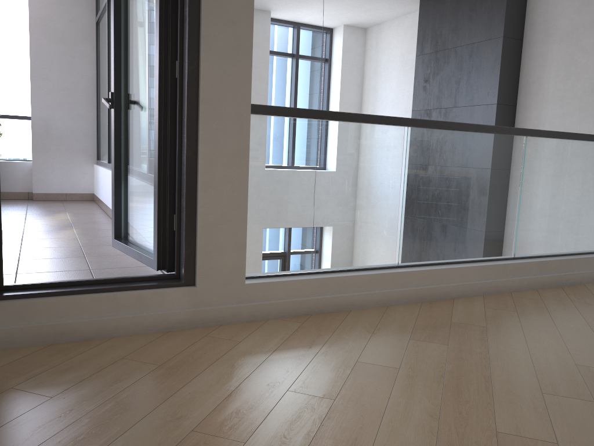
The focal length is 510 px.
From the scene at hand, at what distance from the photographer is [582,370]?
2201 millimetres

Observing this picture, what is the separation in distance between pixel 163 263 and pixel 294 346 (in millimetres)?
809

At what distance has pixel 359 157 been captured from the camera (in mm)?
2918

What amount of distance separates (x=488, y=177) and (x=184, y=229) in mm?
2044

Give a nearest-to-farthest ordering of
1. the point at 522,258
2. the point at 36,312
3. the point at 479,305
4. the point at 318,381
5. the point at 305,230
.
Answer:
the point at 318,381
the point at 36,312
the point at 305,230
the point at 479,305
the point at 522,258

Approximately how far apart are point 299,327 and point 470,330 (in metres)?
0.89

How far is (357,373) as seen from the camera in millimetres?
2070

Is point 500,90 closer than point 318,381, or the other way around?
point 318,381

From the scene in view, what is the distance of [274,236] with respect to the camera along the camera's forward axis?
9.01 ft

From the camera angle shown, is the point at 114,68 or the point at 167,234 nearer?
the point at 167,234

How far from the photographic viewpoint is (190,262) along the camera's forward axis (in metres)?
2.50

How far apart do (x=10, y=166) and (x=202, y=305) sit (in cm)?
546

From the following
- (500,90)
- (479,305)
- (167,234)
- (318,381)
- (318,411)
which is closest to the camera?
(318,411)

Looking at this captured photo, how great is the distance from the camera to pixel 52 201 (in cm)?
674

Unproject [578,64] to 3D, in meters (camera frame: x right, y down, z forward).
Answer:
(2.89, -1.63, 5.28)

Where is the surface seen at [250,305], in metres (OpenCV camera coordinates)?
(-0.24, 0.42, 2.62)

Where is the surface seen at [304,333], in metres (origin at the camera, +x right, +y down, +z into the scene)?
(0.04, 0.54, 2.51)

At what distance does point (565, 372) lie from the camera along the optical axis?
2.17 metres

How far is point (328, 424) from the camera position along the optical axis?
1662 mm

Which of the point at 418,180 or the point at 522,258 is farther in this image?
the point at 522,258

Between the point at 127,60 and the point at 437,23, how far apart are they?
4931 millimetres

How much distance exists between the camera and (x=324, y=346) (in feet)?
7.66

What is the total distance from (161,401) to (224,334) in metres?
0.69
